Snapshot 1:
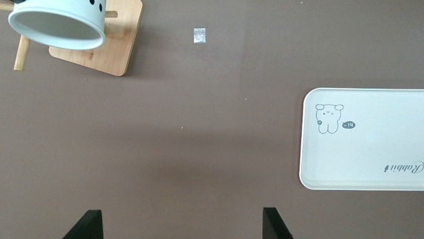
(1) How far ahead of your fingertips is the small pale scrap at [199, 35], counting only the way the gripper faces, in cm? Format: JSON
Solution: {"value_cm": 40.8}
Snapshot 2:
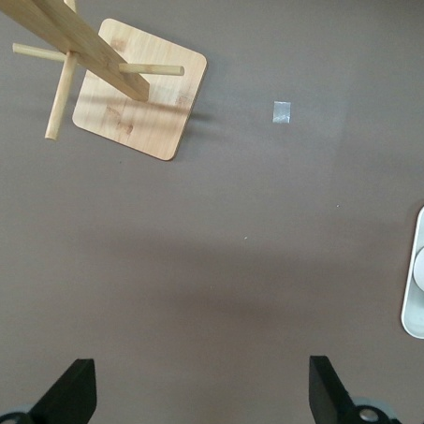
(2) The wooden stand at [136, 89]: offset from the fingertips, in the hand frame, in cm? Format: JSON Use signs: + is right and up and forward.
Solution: {"right_cm": -10.9, "up_cm": 21.5, "forward_cm": 32.3}
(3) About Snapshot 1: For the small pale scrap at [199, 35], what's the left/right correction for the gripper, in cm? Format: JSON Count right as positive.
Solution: {"right_cm": 0.6}
